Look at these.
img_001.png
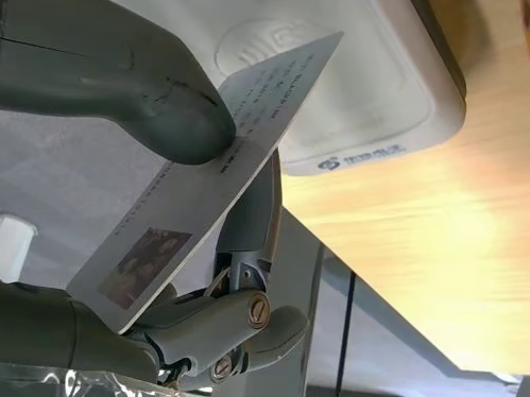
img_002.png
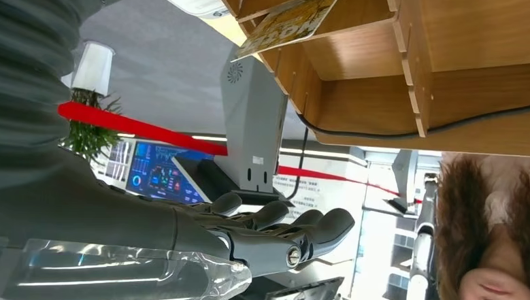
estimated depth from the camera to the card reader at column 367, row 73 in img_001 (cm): 14.4
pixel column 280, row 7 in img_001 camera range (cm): 13.0
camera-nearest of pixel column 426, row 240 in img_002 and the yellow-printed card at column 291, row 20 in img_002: yellow-printed card at column 291, row 20 in img_002
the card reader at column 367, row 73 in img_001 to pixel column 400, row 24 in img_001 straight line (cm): 1.8
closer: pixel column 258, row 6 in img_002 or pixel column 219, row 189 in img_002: pixel column 258, row 6 in img_002
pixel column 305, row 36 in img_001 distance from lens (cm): 13.6
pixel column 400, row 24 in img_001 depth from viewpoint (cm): 13.1
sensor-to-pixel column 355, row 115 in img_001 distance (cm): 16.0
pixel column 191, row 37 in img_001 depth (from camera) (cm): 14.5
